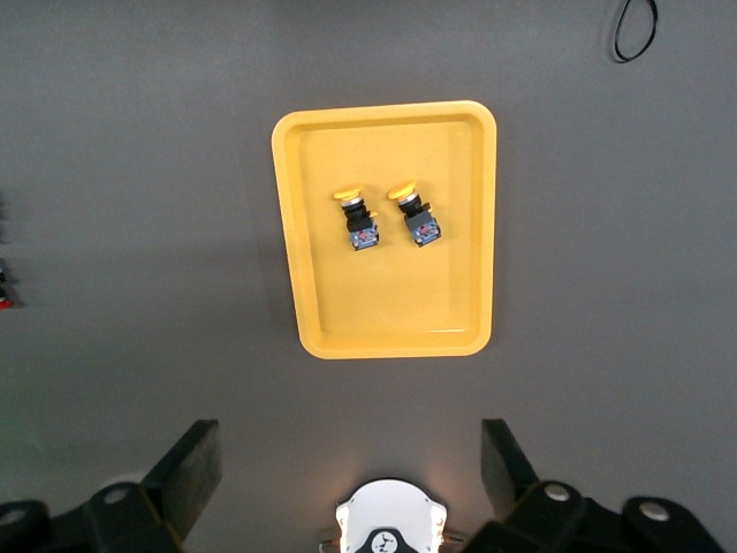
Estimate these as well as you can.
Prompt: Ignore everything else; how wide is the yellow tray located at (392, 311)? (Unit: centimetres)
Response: 26.7 centimetres

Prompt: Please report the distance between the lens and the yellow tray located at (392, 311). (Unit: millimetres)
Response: 636 millimetres

